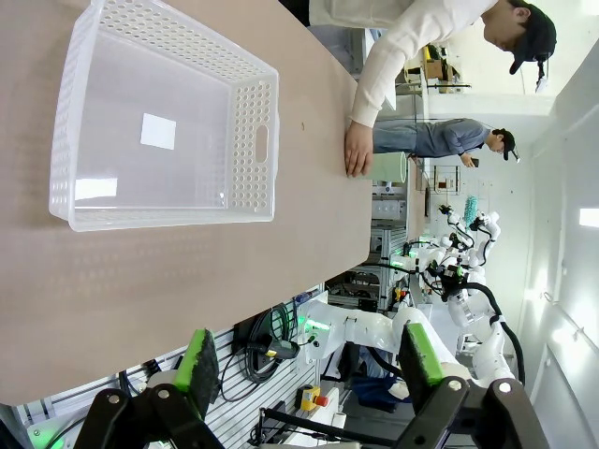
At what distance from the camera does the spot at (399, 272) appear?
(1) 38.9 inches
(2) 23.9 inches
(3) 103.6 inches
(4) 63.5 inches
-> 3
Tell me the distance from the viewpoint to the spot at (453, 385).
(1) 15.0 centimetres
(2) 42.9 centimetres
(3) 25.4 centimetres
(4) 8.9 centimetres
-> 4
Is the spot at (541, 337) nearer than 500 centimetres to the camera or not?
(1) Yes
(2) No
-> 1
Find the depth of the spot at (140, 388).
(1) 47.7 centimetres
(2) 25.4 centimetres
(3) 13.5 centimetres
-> 1
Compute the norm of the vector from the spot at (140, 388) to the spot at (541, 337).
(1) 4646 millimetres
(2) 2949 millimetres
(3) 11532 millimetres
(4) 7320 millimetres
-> 1
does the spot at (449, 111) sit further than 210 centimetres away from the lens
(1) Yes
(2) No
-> 1
